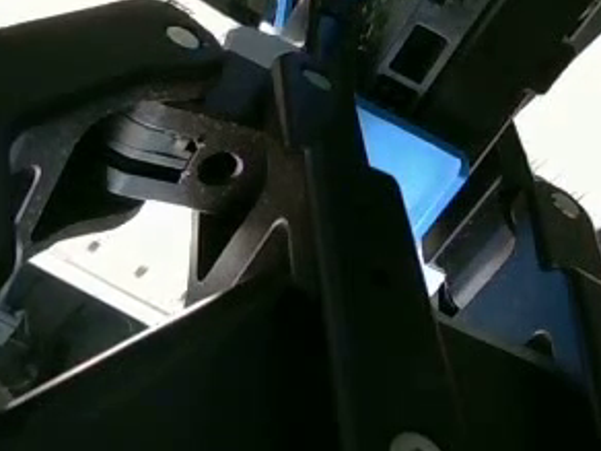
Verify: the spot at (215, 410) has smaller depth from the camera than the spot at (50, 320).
Yes.
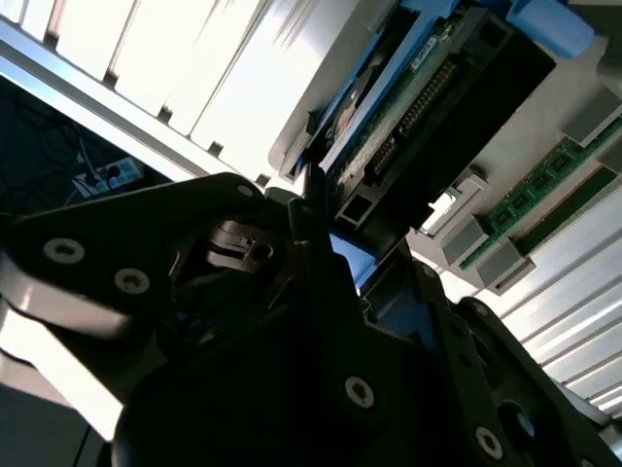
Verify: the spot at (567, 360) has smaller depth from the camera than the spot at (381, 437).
No.
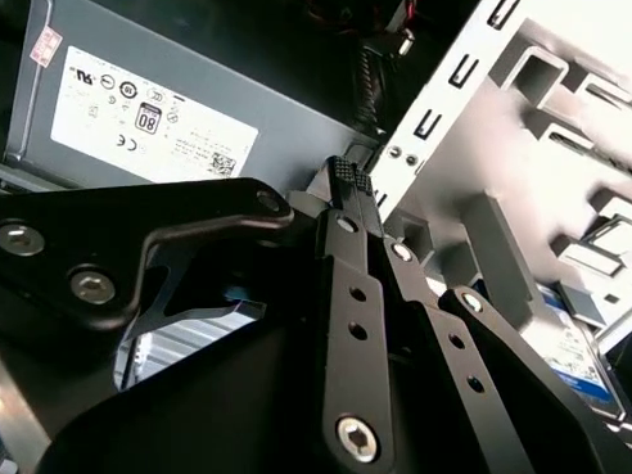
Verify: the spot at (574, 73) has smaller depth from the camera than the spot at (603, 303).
Yes.
